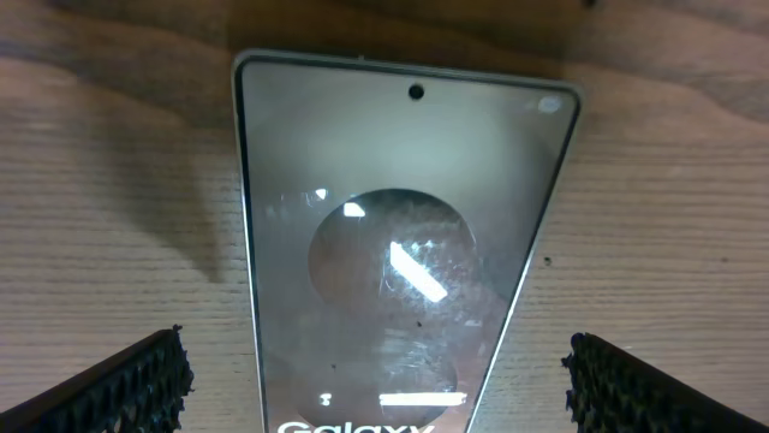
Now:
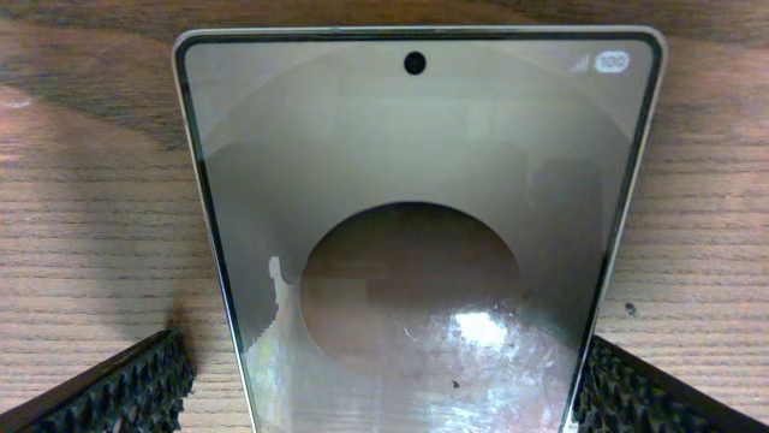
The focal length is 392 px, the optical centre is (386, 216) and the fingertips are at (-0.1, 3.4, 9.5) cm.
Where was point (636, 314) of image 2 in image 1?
[551, 265]
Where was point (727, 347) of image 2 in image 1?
[613, 289]
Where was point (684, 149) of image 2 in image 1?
[589, 146]
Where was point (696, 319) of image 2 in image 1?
[592, 269]
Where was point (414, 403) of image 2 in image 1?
[387, 337]
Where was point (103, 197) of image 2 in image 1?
[133, 163]
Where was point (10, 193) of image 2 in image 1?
[49, 155]
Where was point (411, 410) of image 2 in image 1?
[384, 343]
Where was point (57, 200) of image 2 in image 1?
[90, 164]
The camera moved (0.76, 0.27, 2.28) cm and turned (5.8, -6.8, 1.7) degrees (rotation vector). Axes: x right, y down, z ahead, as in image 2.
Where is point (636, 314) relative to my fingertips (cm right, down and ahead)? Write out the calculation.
In image 1: (551, 265)
Lens distortion: small, but the shift is too small to rely on once the turn is undone
Depth ≈ 9.3 cm
Right of the camera = (x - centre x) * depth / focal length = (636 - 386) * 9.3 / 392 = 5.9 cm
Down from the camera = (y - centre y) * depth / focal length = (314 - 216) * 9.3 / 392 = 2.3 cm
From the fingertips = (right, down, depth) - fingertips = (5.9, 2.3, 9.3) - (-0.1, 3.4, 9.5) = (6.0, -1.1, -0.2) cm
Between the fingers? no
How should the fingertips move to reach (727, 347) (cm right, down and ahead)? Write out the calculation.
In image 1: (613, 289)
Lens distortion: small
Without the rotation = (613, 289) rotated by (-5.8, 6.8, -1.7) degrees = (690, 331)
Disparity in x = 690 - 727 = -37 px
Pixels from centre = 690 - 386 = 304 px
Depth = (focal length * move right - pixels from centre * move ahead) / disparity = (392 * 0.76 - 304 * 2.28) / (-37) = (297.92 - 693.12) / (-37) = -395.2 / (-37) = 10.7 cm
Right of the camera = (x - centre x) * depth / focal length = (727 - 386) * 10.7 / 392 = 9.3 cm
Down from the camera = (y - centre y) * depth / focal length = (347 - 216) * 10.7 / 392 = 3.6 cm
From the fingertips = (right, down, depth) - fingertips = (9.3, 3.6, 10.7) - (-0.1, 3.4, 9.5) = (9.4, 0.2, 1.2) cm
Between the fingers? no
